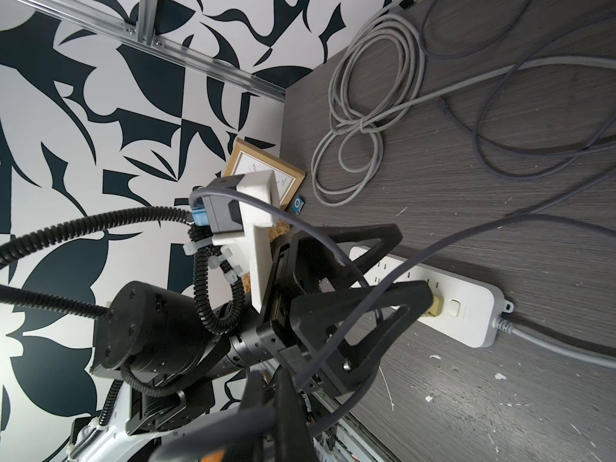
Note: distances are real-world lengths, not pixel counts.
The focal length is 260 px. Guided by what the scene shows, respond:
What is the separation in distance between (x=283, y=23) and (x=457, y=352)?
2.141 ft

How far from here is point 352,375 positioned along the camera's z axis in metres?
0.164

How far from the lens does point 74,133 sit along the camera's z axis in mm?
538

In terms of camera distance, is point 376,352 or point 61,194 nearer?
point 376,352

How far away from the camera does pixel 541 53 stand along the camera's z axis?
13.65 inches

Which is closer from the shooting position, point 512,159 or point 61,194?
point 512,159

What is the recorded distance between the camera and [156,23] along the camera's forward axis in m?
0.564

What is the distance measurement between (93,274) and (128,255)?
0.088m

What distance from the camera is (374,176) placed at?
52.0cm

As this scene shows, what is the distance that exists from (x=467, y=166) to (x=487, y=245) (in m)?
0.105

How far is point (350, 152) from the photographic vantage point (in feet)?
1.867

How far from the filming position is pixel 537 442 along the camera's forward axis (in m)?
0.327

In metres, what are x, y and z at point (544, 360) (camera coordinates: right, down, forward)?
(0.256, 0.133, 0.327)

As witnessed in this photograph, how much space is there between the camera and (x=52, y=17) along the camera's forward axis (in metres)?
0.501

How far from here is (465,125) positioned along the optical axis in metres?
0.404

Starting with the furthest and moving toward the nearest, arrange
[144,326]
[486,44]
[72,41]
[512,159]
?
1. [72,41]
2. [486,44]
3. [512,159]
4. [144,326]

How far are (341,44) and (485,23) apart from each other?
31.3 cm

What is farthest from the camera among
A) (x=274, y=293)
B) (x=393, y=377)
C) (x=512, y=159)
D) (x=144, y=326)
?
(x=393, y=377)

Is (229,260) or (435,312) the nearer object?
(229,260)

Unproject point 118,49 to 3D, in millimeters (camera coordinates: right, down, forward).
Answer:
(-463, -413, 578)

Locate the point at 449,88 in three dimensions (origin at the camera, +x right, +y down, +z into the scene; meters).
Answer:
(0.200, -0.192, 0.413)

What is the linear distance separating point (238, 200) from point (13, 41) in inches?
29.18

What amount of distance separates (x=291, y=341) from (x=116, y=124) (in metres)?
0.698
